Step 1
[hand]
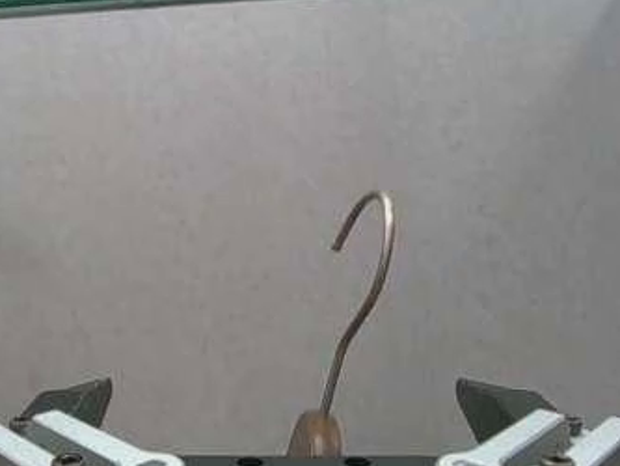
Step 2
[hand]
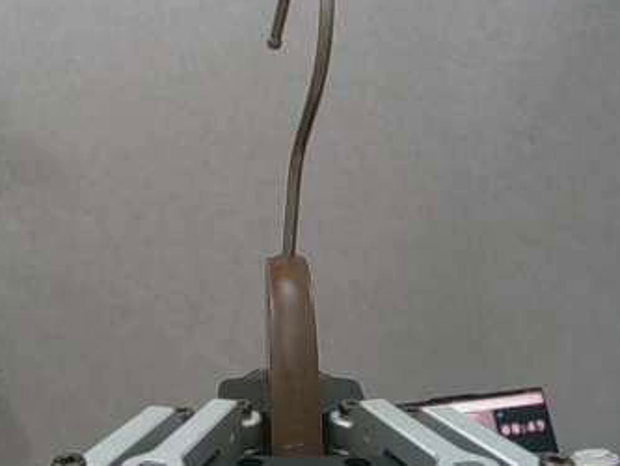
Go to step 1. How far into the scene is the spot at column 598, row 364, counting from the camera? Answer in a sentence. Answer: Along the camera's viewing axis, the spot at column 598, row 364 is 165 cm out.
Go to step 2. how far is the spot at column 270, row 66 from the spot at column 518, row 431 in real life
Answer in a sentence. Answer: In the real scene, the spot at column 518, row 431 and the spot at column 270, row 66 are separated by 89 cm, point to point.
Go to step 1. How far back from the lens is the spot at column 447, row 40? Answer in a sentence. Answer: The spot at column 447, row 40 appears at a camera distance of 180 cm.
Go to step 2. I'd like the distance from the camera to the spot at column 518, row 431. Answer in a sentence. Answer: Along the camera's viewing axis, the spot at column 518, row 431 is 135 cm out.
